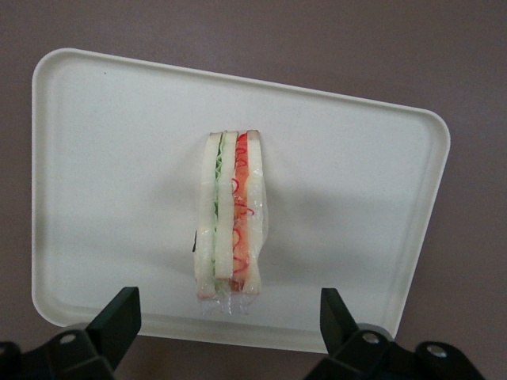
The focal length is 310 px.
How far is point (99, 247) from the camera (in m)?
0.303
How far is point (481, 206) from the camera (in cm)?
31.3
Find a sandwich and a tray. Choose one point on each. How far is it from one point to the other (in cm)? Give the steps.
Sandwich: at (232, 214), depth ≈ 22.3 cm
Tray: at (103, 159), depth ≈ 28.5 cm
Difference across the image ≈ 13.4 cm
Depth difference = 28.5 - 22.3 = 6.2 cm
Total distance = √(difference across the image² + depth difference²) = √(13.4² + 6.2²) = 14.8 cm
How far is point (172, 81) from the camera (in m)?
0.274
